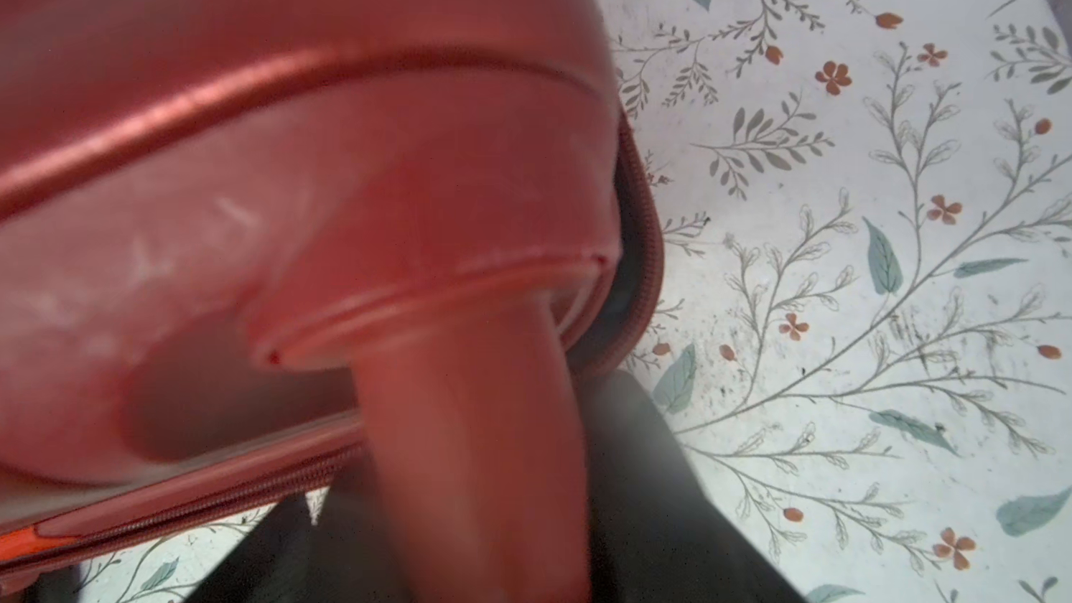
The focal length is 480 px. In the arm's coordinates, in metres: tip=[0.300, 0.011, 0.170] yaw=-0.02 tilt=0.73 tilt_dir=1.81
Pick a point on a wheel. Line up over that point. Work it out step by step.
Wheel: at (48, 599)
Going straight down, the gripper lands at: (564, 434)
Offset right in the image: about -0.299 m
Offset up in the image: about -0.095 m
Image right, in the arm's axes = (cos(yaw), sin(yaw)) = (cos(-0.02), sin(-0.02)) = (1.000, -0.020)
Image up, in the arm's axes = (-sin(yaw), cos(yaw)) = (0.020, 1.000)
Move = offset right * image right + offset up * image up = -0.299 * (1.000, -0.020) + (-0.095) * (0.020, 1.000) = (-0.301, -0.089) m
Goal = tip + move = (0.300, 0.011) + (-0.301, -0.089) = (-0.001, -0.078) m
Length of the move = sqrt((-0.301)^2 + (-0.089)^2) = 0.314 m
Lined up to begin with (within 0.02 m)? 0.314 >= 0.02, so no
